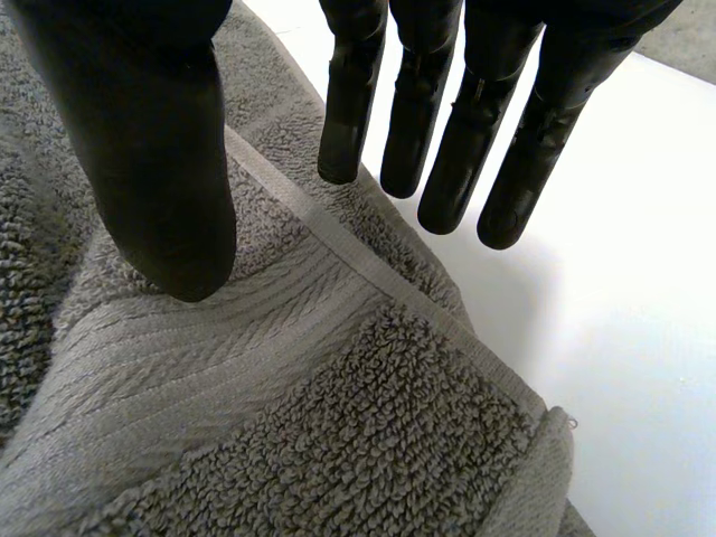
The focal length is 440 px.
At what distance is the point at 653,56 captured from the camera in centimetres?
49.1

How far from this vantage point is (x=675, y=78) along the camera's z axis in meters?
0.450

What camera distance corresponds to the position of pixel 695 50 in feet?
1.529
